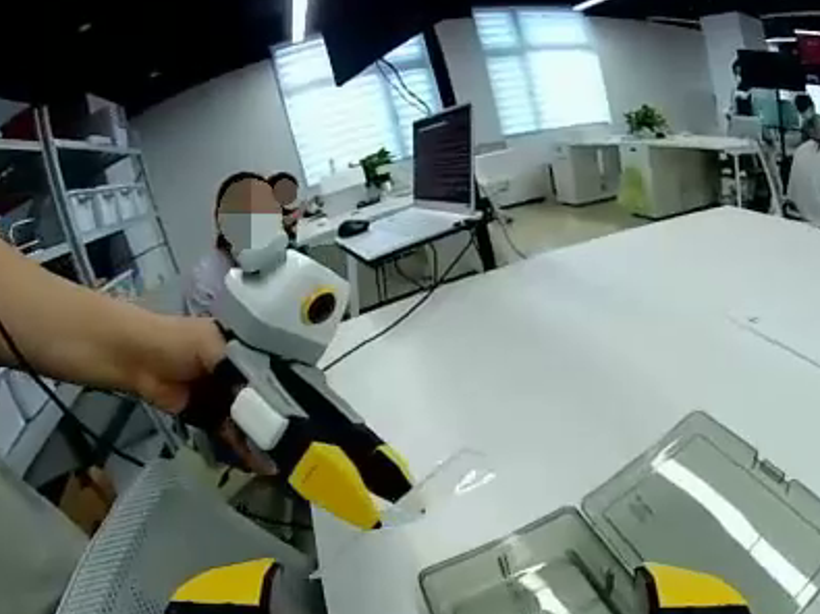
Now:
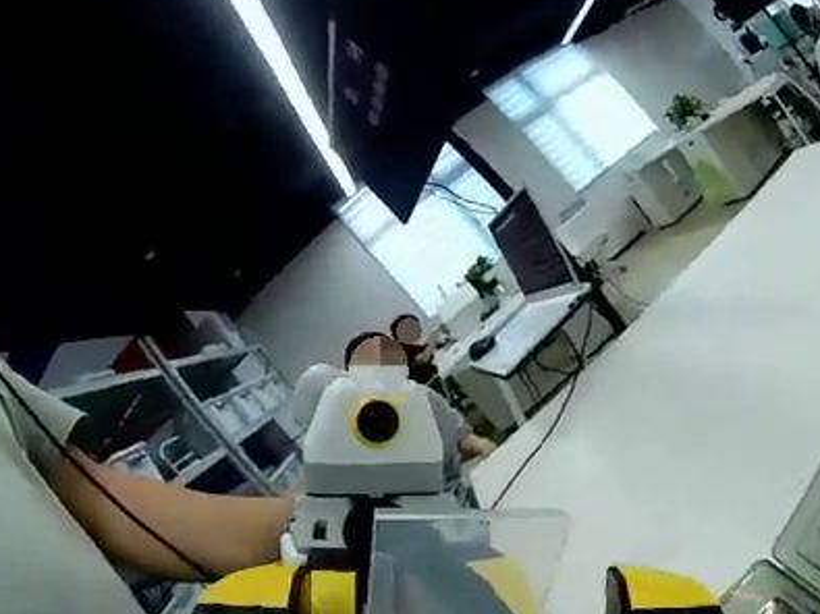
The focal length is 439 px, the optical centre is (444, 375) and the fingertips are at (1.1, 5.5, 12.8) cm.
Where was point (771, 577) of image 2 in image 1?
[573, 527]
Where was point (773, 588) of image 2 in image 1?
[571, 538]
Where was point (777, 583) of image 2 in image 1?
[577, 535]
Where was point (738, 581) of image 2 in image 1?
[539, 521]
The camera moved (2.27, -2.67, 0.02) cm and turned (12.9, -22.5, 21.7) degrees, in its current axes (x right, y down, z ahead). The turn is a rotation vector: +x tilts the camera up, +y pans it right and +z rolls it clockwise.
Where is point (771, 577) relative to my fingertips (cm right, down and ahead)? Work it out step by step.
In image 1: (573, 527)
Lens distortion: too large to triangulate
Depth ≈ 19.6 cm
Right of the camera ≈ 20.5 cm
Down from the camera ≈ 12.7 cm
From the fingertips = (right, down, depth) - fingertips = (20.5, 12.7, 19.6) - (1.1, 5.5, 12.8) = (19.4, 7.2, 6.8) cm
Would the fingertips close on that exact spot? no
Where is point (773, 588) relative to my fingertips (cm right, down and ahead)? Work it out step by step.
In image 1: (571, 538)
Lens distortion: too large to triangulate
Depth ≈ 19.8 cm
Right of the camera ≈ 21.2 cm
Down from the camera ≈ 13.7 cm
From the fingertips = (right, down, depth) - fingertips = (21.2, 13.7, 19.8) - (1.1, 5.5, 12.8) = (20.1, 8.2, 7.0) cm
Would the fingertips close on that exact spot? no
